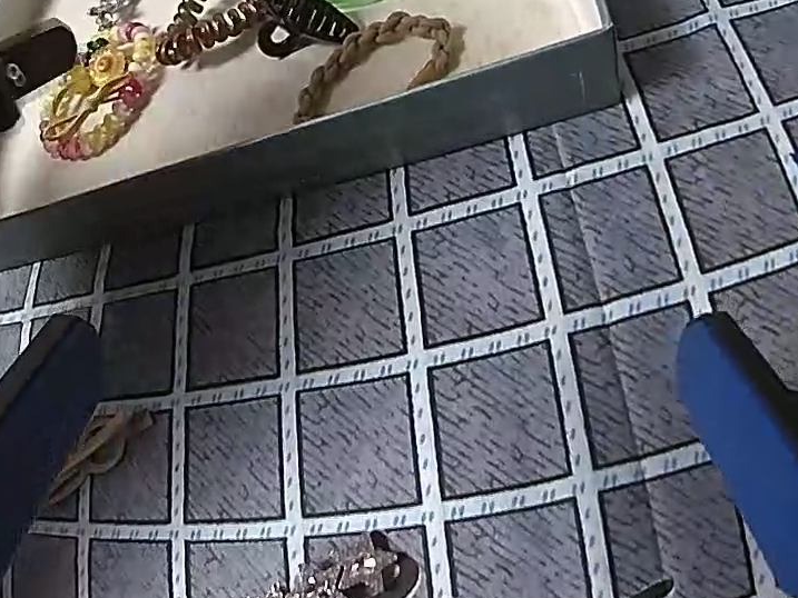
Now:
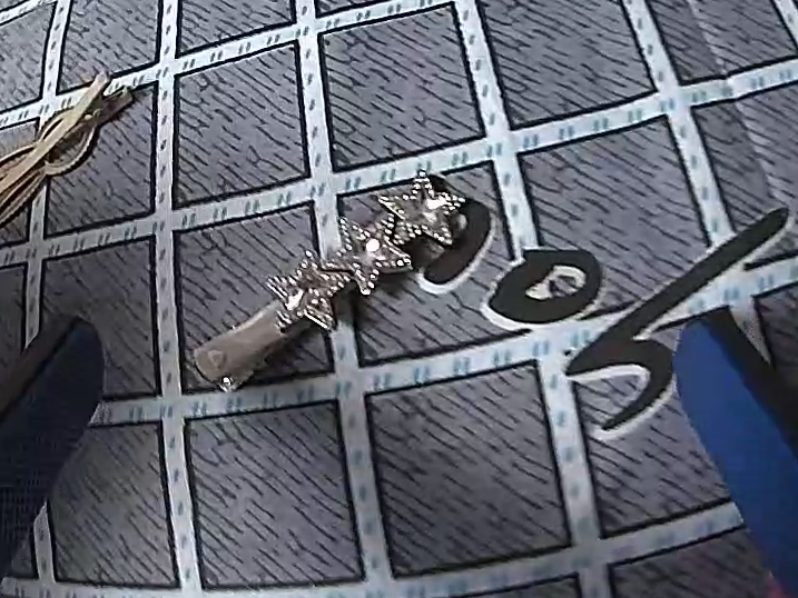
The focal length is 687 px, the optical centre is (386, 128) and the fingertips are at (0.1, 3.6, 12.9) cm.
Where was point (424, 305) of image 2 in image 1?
out of view
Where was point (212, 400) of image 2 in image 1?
out of view
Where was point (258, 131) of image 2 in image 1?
[248, 472]
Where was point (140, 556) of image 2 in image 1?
out of view
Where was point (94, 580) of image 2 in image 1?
out of view
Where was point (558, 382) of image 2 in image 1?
out of view
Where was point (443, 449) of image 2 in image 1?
out of view
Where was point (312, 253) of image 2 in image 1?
[282, 582]
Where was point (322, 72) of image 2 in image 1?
[297, 429]
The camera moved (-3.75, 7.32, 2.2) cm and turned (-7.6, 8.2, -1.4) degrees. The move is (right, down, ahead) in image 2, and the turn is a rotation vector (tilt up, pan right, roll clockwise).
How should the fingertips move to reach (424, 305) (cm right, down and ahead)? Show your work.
Same point in image 1: out of view, so can't triangulate
Depth ≈ 13.2 cm
Right of the camera = (x - centre x) × depth / focal length = (424 - 386) × 13.2 / 687 = 0.7 cm
Down from the camera = (y - centre y) × depth / focal length = (305 - 128) × 13.2 / 687 = 3.4 cm
Offset = (right, down, depth) - fingertips = (0.7, 3.4, 13.2) - (0.1, 3.6, 12.9) = (0.6, -0.2, 0.3) cm
Between the fingers? yes
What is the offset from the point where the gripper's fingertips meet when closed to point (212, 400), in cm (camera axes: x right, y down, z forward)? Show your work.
Same point in image 1: out of view, so can't triangulate
Depth ≈ 13.1 cm
Right of the camera ≈ -3.6 cm
Down from the camera ≈ 5.7 cm
Offset = (right, down, depth) - fingertips = (-3.6, 5.7, 13.1) - (0.1, 3.6, 12.9) = (-3.7, 2.1, 0.2) cm
Between the fingers? no
